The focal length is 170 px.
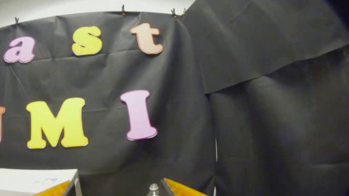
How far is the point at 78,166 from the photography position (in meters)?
0.667

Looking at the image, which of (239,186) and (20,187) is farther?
(239,186)

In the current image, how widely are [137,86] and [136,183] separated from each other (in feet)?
1.950

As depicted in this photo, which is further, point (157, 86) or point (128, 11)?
point (128, 11)

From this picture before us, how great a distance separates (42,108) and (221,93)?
3.164 ft

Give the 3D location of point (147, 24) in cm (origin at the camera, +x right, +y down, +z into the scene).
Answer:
(-14.3, -57.5, 107.4)

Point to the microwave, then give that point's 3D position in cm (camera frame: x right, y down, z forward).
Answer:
(24,191), at (-40.9, 31.7, 27.4)

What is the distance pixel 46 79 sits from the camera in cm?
72.3

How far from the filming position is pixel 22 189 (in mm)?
283

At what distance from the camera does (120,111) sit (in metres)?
0.836

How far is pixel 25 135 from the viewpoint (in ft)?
1.951

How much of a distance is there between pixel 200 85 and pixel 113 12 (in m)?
0.838

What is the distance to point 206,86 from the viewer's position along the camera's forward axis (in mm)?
994

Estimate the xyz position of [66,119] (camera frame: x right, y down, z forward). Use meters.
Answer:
(-0.537, 0.117, 0.722)

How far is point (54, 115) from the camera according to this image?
2.301 ft

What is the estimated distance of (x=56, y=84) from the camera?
2.443ft

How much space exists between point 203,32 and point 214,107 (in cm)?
52.9

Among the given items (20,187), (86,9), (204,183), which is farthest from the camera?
(86,9)
